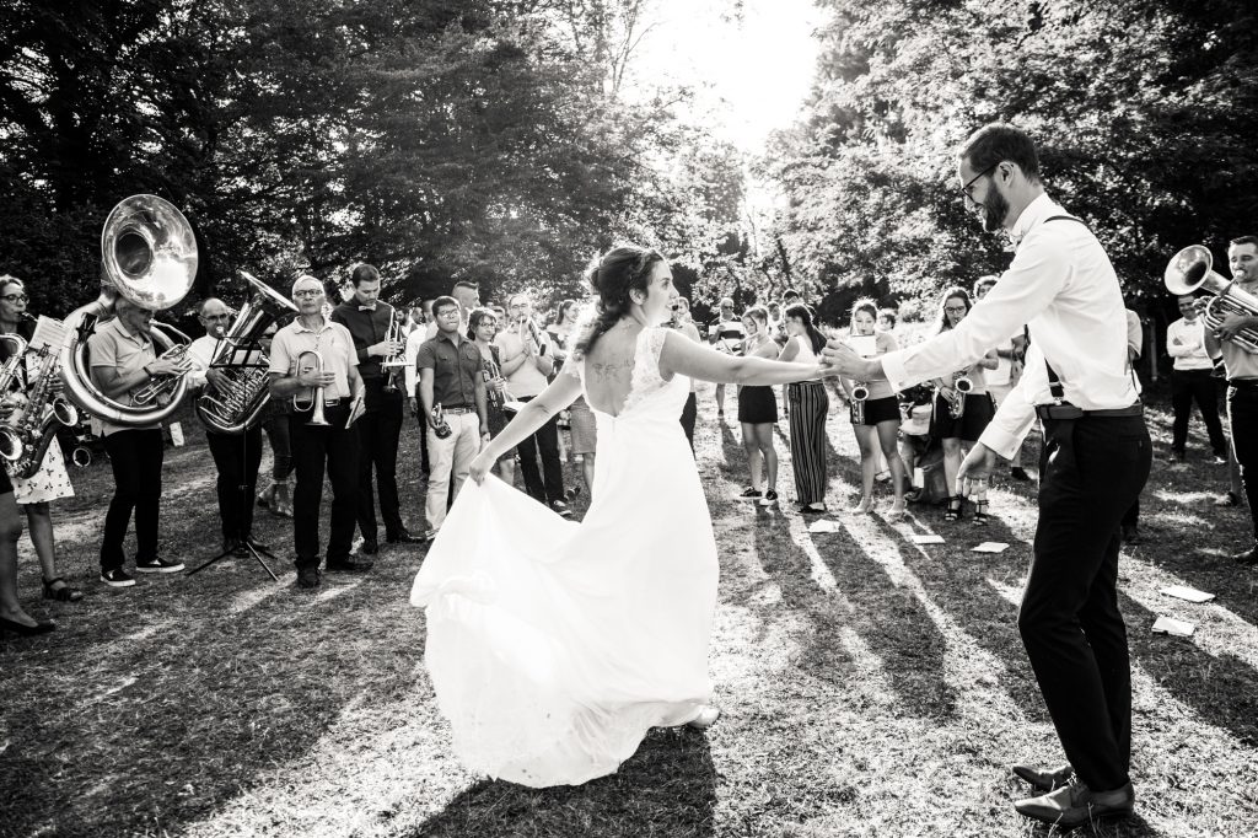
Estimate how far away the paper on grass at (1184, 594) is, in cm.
555.5
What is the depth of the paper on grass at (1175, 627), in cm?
491.4
